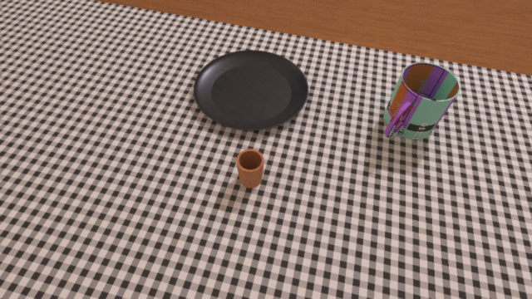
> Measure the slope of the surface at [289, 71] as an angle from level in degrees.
21
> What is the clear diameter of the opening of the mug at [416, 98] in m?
0.067
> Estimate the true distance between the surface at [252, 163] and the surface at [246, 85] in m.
0.150
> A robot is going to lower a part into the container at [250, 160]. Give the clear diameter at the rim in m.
0.026
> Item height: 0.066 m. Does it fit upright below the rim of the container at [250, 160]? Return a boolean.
false
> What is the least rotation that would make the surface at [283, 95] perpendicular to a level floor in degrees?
90
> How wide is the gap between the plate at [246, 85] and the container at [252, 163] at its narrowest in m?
0.052
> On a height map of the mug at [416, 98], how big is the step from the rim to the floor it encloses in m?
0.066
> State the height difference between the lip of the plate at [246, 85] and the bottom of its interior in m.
0.010
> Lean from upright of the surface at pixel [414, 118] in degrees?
1
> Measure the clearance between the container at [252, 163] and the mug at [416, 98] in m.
0.155
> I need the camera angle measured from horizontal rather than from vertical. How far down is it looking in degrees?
54
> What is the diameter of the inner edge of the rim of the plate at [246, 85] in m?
0.163
